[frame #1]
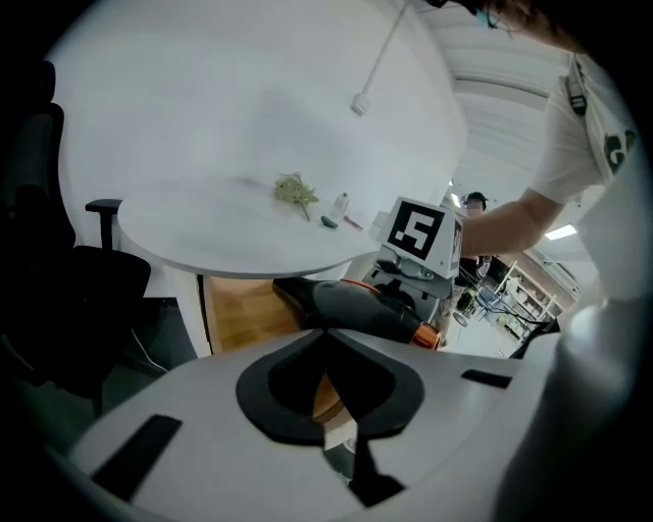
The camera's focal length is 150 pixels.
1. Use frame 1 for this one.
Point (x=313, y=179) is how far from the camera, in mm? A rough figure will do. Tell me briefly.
The camera is separated from point (x=313, y=179) by 723 millimeters.
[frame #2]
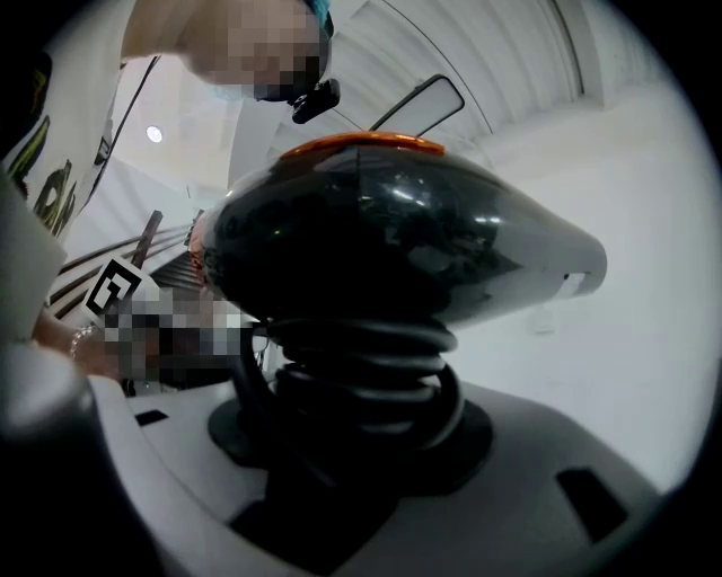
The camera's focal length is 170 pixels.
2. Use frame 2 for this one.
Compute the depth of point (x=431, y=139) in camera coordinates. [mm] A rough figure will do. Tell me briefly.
Point (x=431, y=139) is at a depth of 910 millimeters.
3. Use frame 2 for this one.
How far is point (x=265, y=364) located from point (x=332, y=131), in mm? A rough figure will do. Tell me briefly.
The segment joining point (x=265, y=364) and point (x=332, y=131) has a length of 4498 millimeters.
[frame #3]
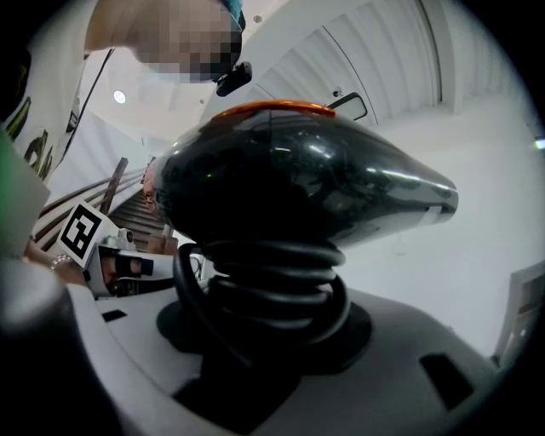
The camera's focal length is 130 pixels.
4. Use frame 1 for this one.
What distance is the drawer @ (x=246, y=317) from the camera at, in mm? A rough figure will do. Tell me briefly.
The drawer @ (x=246, y=317) appears at a camera distance of 333 millimeters.
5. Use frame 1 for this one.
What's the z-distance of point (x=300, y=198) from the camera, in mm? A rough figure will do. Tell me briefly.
The distance between the lens and point (x=300, y=198) is 505 millimeters.
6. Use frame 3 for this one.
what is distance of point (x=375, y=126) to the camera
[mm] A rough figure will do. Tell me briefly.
From where the picture was taken, point (x=375, y=126) is about 940 millimeters away.
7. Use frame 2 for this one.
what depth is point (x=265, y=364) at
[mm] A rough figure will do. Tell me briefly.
The estimated depth of point (x=265, y=364) from the camera is 3627 millimeters.
